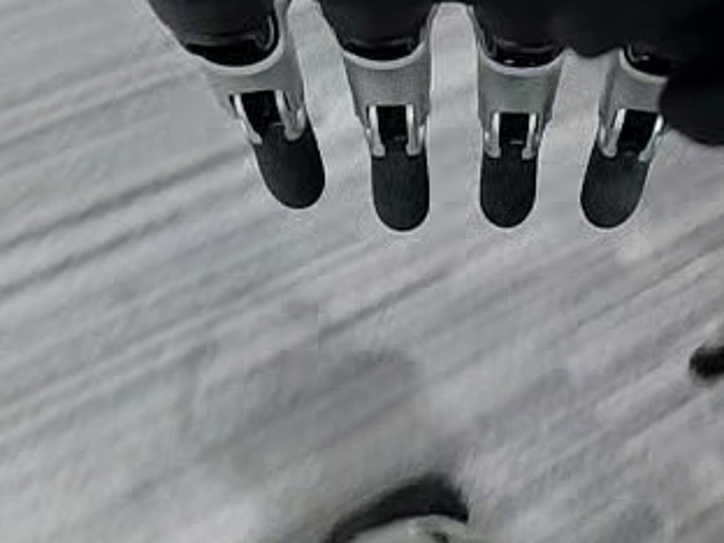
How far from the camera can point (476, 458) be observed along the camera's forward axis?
1.688 ft

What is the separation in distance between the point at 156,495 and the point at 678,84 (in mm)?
474

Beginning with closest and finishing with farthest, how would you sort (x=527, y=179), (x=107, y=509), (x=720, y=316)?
(x=527, y=179) < (x=107, y=509) < (x=720, y=316)

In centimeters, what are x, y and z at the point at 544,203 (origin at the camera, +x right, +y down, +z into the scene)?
(15.1, -5.7, 59.7)

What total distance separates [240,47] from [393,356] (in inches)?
16.83

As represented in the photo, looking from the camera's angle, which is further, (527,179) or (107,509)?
(107,509)

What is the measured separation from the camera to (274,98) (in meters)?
0.14

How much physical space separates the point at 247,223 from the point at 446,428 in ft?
0.70

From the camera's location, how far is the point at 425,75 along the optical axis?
153mm

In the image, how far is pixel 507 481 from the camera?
510 mm

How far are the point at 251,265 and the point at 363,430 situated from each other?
0.481 feet

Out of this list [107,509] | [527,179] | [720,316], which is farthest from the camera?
[720,316]

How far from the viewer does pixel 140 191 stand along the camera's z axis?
56.1cm

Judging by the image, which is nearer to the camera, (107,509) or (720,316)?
(107,509)

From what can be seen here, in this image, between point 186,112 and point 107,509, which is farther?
point 186,112

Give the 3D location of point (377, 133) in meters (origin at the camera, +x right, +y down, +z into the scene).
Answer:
(0.004, -0.030, 0.166)

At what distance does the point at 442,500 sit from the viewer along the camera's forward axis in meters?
0.50

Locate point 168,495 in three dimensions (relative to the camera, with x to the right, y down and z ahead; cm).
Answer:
(-12.9, 15.1, 49.0)

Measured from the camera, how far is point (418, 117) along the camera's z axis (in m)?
0.16

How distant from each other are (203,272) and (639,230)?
1.152 ft

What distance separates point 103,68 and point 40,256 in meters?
0.15

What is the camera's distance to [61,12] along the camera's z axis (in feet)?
1.98

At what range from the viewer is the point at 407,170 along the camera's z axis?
177 mm
